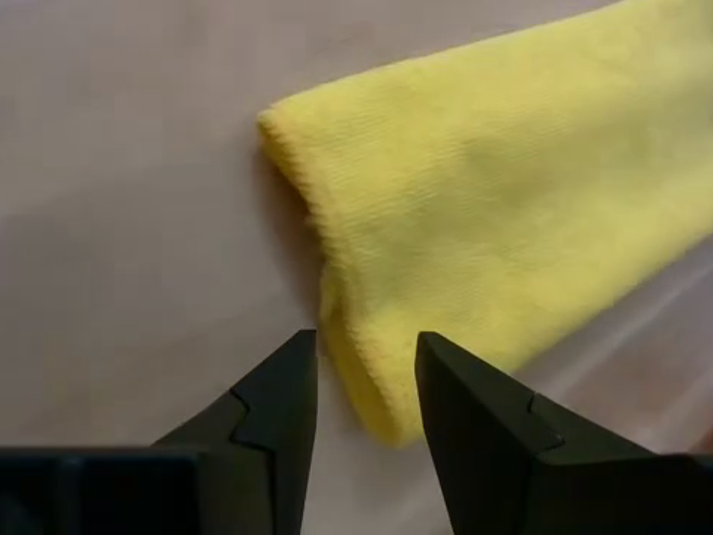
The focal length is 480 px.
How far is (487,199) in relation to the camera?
0.510 ft

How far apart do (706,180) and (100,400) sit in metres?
0.248

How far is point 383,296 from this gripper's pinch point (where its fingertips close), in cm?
3.1

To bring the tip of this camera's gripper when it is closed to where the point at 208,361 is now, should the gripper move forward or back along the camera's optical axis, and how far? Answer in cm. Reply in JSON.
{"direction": "forward", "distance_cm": 2.1}

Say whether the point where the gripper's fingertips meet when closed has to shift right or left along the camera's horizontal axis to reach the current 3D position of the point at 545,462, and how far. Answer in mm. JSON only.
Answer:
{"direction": "right", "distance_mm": 17}

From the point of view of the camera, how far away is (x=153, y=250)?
124 millimetres

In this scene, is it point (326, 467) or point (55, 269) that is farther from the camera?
point (326, 467)

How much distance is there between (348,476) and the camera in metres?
0.151

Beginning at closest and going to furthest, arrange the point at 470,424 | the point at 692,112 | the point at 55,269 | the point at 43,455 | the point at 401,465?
the point at 43,455 < the point at 470,424 < the point at 55,269 < the point at 401,465 < the point at 692,112

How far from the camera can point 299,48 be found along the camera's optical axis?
0.475ft

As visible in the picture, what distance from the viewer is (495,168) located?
0.154 m

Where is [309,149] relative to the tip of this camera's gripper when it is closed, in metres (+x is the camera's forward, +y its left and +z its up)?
(0.018, 0.017, 0.052)

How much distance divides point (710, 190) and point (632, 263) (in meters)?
0.065

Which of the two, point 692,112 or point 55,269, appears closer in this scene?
point 55,269

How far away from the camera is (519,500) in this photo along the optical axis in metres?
0.062

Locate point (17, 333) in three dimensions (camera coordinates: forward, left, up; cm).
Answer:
(10.9, 8.1, -1.6)

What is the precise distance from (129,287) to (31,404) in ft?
0.117

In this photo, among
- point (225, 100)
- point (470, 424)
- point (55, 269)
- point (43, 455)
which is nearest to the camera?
point (43, 455)

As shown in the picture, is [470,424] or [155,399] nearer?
[470,424]

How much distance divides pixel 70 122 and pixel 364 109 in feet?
0.253

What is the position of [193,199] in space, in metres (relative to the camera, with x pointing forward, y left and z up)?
(0.129, 0.045, 0.018)

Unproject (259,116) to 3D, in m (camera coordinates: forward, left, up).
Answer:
(0.130, 0.027, 0.041)

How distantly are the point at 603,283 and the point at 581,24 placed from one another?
0.097 metres

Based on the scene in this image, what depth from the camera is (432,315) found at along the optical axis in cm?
14.7

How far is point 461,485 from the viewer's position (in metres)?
0.079

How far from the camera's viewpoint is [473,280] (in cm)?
15.4

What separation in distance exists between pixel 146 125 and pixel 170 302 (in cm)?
4.7
